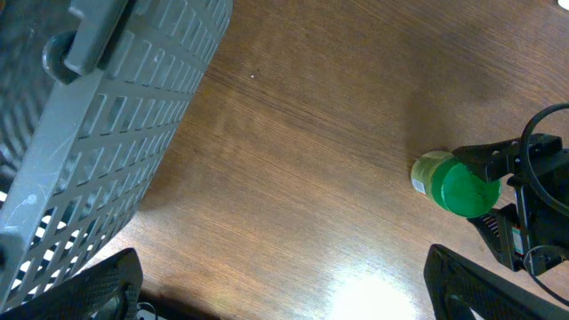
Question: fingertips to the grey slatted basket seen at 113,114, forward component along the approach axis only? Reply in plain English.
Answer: To be level with the grey slatted basket seen at 113,114, the gripper must still advance 105 millimetres.

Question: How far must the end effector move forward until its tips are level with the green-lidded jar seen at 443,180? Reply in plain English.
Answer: Along the gripper's pointing direction, the green-lidded jar seen at 443,180 lies ahead of the fingertips by 197 millimetres.

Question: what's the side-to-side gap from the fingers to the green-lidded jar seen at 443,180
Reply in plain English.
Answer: The lateral move that lines the hand up with the green-lidded jar seen at 443,180 is 169 millimetres right.

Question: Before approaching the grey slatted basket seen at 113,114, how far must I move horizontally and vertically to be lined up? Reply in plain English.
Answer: For a straight-on approach to the grey slatted basket seen at 113,114, shift the end effector 109 millimetres left and 19 millimetres up.

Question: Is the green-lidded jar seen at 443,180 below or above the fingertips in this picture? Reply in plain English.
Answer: In the picture, the green-lidded jar seen at 443,180 is above the fingertips.

